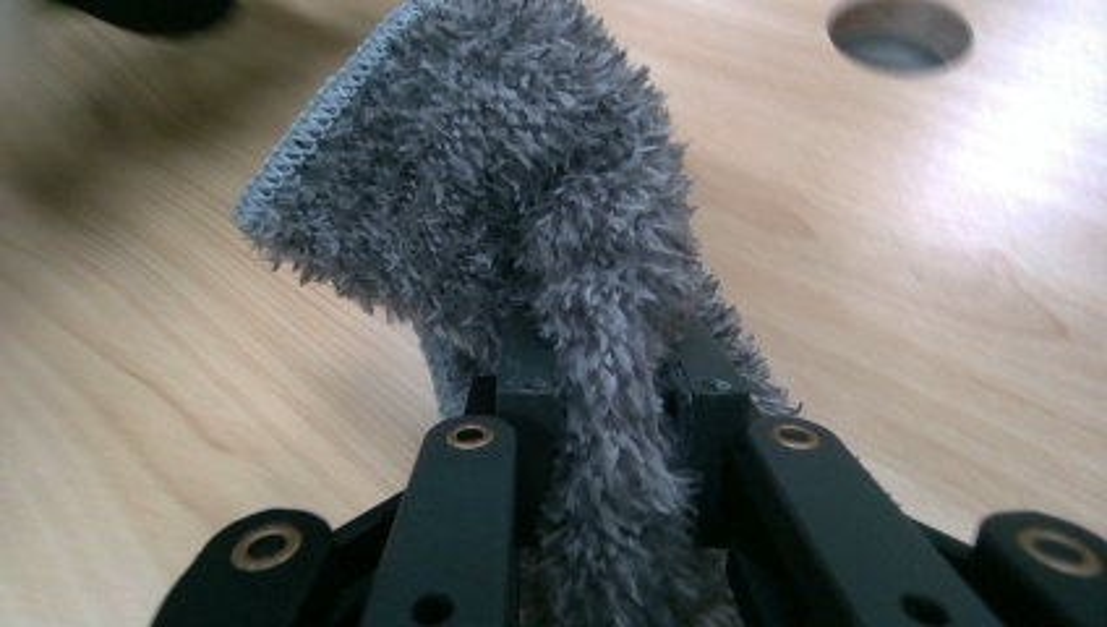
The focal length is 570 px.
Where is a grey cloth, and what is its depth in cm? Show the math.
Position in the image: (466, 189)
Opposite edges: (366, 46), (693, 493)
Span in the image = sqrt((693 - 366)**2 + (493 - 46)**2) = 554 px
Physical span ~ 8.0 cm
Distance = focal length * physical span / span in the image = 570 * 8.0 / 554 = 8.2 cm
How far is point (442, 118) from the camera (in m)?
0.085
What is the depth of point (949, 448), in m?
0.136
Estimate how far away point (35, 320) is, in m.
0.188
